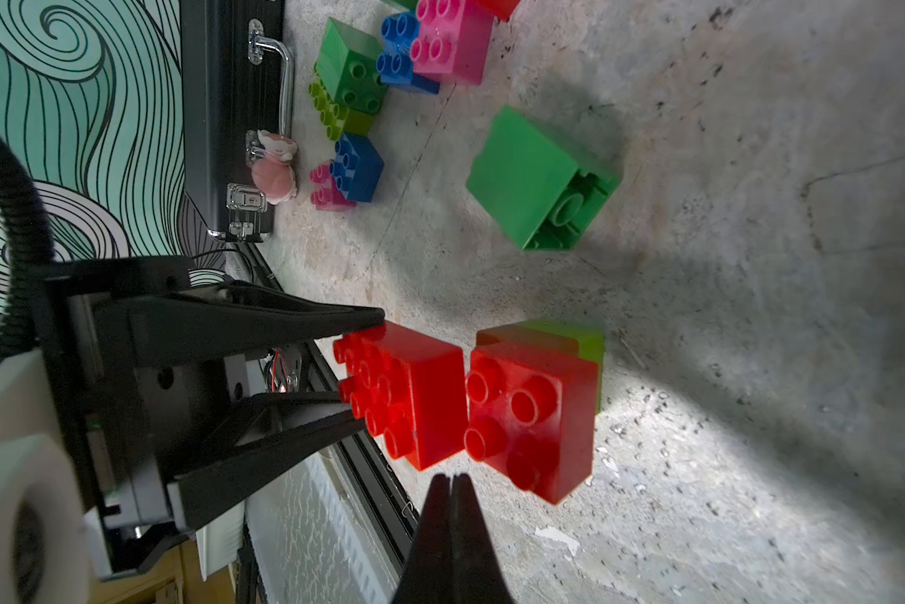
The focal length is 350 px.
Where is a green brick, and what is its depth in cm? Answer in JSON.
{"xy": [539, 183], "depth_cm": 11.4}
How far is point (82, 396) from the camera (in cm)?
11.2
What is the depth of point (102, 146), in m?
0.507
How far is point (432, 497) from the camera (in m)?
0.084
